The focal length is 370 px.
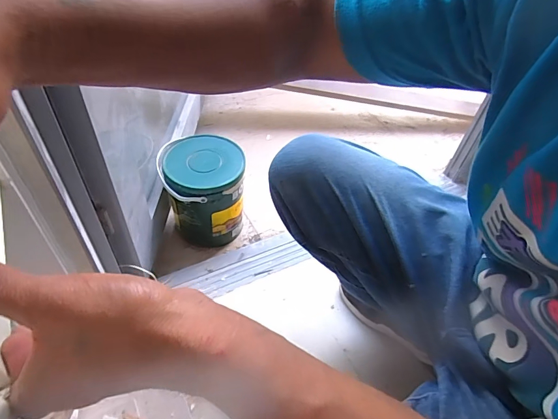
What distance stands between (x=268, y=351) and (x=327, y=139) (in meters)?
0.338

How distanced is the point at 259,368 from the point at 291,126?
3.478 ft

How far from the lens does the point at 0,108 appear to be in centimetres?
16.9

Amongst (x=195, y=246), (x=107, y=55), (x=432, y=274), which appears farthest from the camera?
(x=195, y=246)

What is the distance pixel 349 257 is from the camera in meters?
0.483

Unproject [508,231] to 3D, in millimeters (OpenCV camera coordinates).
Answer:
(175, 17, 283)

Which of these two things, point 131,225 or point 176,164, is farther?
point 176,164

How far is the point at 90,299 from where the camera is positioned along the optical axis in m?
0.180

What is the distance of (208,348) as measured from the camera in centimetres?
18.7

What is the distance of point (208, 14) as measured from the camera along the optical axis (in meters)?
0.245

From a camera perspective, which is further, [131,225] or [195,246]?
[195,246]

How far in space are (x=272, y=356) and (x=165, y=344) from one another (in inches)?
2.25

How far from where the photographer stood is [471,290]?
428 mm

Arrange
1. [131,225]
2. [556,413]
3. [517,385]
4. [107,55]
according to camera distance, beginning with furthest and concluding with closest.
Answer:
[131,225] > [517,385] > [556,413] > [107,55]

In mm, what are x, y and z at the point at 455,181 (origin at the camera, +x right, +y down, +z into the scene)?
(474, -74, 995)

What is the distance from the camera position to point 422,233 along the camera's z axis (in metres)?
0.453

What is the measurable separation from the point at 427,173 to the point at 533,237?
92.1cm

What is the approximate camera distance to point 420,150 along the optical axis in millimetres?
1112

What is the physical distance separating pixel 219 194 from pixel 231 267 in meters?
0.157

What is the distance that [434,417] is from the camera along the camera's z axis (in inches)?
13.50

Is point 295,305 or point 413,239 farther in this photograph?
point 295,305

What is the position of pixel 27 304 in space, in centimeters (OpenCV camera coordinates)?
(-11.7, 4.4, 17.2)

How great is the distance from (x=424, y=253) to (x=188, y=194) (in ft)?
1.518
